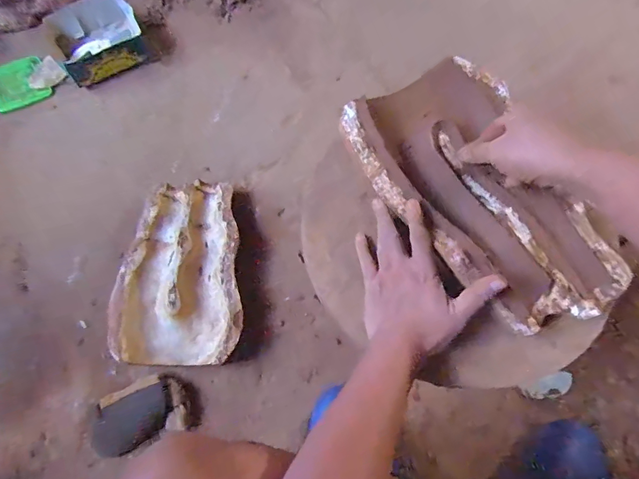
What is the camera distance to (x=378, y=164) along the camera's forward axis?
1.492 feet

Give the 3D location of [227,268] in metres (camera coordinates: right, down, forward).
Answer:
(-0.166, 0.052, 0.695)

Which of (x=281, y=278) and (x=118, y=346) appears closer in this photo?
(x=118, y=346)

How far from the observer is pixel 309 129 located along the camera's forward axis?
0.910m

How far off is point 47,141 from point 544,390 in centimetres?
115.7

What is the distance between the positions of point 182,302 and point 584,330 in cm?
60.2

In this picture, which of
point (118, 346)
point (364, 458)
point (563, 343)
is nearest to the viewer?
point (364, 458)

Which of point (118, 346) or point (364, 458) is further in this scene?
point (118, 346)

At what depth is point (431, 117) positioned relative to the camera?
524mm

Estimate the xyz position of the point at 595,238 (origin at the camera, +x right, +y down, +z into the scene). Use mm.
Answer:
(315, -1, 469)

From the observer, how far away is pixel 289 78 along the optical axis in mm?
963

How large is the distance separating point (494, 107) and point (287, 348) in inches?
20.18

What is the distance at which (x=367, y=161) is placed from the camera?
1.488 feet

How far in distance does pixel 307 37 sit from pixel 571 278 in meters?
0.848

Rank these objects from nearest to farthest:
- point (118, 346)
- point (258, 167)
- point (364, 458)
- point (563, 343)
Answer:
point (364, 458)
point (563, 343)
point (118, 346)
point (258, 167)

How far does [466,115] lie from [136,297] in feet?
1.979

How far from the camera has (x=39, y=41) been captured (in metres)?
0.881

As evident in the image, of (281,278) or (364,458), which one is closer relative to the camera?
(364,458)

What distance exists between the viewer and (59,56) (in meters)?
0.895

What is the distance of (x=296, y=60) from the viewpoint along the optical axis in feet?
3.241

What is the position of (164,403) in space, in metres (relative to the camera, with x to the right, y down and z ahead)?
(-0.260, 0.274, 0.642)

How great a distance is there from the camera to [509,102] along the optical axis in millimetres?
524

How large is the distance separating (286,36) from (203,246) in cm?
60.6
